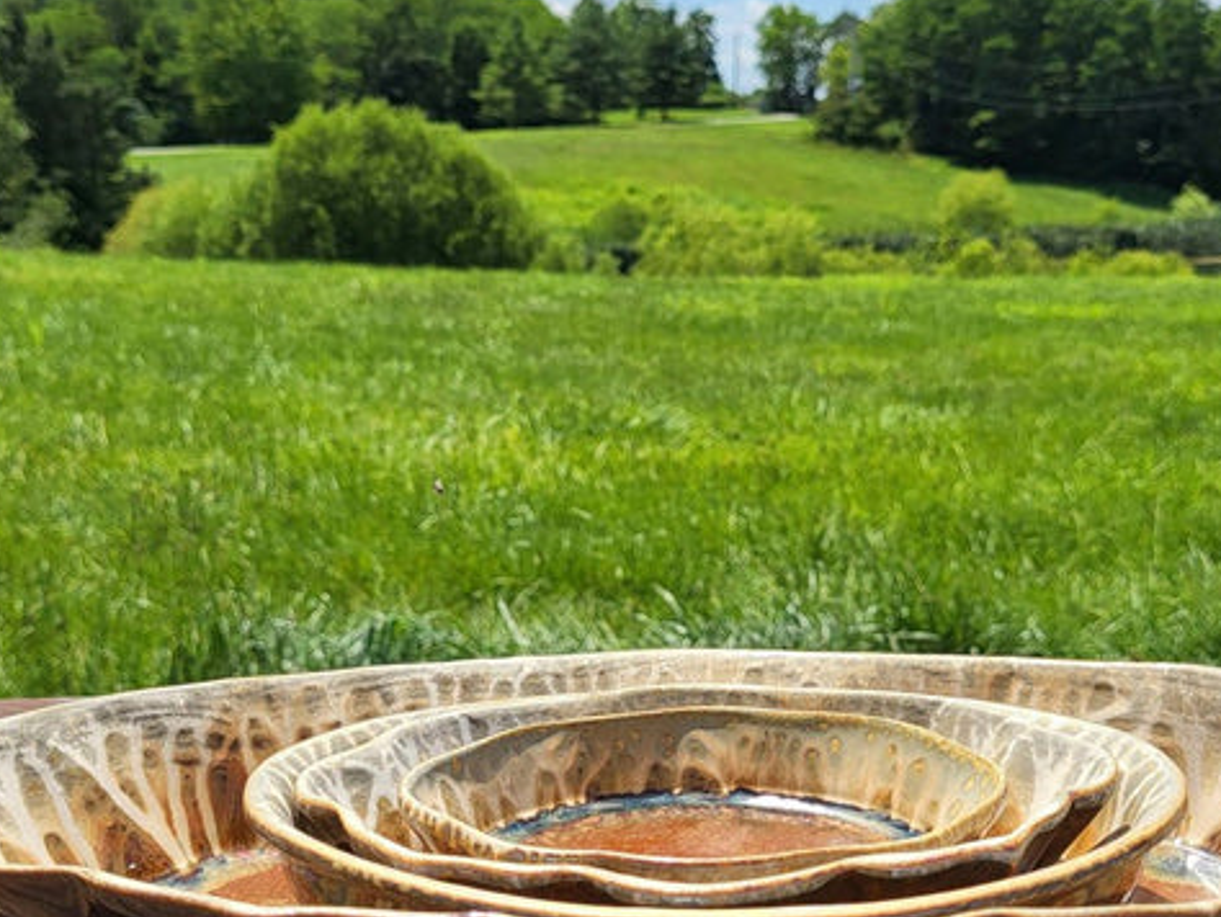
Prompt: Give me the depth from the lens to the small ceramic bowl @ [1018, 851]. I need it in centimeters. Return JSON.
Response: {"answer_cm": 65.0}

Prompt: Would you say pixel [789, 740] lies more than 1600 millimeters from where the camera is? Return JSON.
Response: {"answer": false}

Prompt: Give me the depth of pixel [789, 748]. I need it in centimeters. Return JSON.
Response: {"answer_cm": 78.1}

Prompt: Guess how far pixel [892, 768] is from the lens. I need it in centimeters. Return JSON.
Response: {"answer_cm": 76.5}

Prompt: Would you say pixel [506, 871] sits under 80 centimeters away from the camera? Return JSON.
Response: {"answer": true}

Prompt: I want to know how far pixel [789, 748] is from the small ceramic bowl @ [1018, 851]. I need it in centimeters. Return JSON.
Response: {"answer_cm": 14.1}

